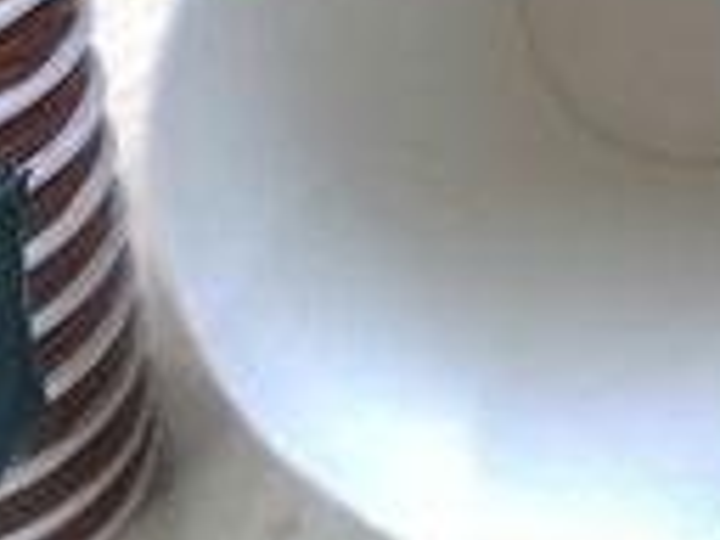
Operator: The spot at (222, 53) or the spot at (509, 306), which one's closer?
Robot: The spot at (222, 53).
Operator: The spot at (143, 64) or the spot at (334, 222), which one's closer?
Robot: The spot at (334, 222).
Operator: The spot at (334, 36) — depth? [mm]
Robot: 147 mm.
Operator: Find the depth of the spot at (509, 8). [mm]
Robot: 167 mm.
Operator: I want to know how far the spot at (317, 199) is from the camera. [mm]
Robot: 155 mm.
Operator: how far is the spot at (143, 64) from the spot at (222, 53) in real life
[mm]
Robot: 269 mm.
